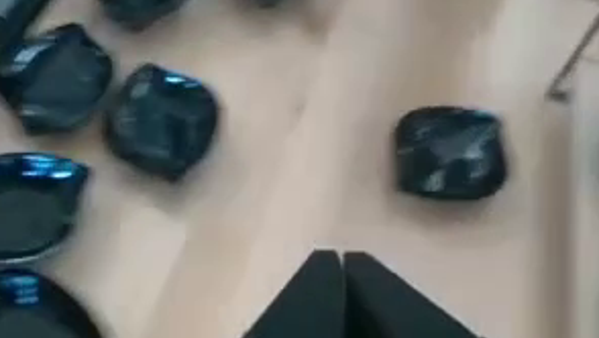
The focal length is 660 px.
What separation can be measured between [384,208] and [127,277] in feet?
0.62

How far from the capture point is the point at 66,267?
0.44m

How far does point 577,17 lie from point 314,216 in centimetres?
32.8

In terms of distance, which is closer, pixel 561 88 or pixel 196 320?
pixel 196 320

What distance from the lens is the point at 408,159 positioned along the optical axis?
49.1 centimetres

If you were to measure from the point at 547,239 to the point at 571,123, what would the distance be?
0.299 feet

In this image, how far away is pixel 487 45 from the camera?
1.924 feet

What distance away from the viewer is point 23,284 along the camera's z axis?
1.324 ft

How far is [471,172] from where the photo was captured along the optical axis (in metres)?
0.49

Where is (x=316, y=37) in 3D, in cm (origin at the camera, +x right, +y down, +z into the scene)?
(1.4, -11.2, 57.2)

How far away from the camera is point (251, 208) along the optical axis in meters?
0.48

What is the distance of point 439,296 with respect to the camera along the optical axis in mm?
459

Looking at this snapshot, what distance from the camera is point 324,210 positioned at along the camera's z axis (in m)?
0.49

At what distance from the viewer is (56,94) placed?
488 mm

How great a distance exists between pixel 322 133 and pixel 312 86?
0.05 metres

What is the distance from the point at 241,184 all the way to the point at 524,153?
8.86 inches

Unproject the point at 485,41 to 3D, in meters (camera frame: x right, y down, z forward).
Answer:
(0.163, -0.111, 0.589)

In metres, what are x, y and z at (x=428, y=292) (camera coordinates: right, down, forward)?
(0.089, 0.085, 0.459)

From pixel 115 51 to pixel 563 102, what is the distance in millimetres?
373
